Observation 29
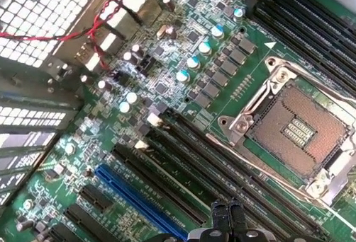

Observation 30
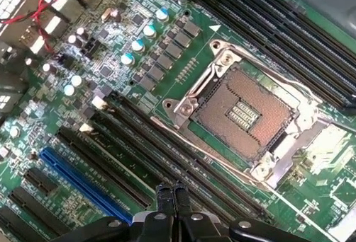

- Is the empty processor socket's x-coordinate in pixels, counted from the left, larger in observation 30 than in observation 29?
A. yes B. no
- B. no
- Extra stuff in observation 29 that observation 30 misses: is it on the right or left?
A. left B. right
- A. left
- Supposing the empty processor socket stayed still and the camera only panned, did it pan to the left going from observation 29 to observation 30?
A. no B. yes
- A. no
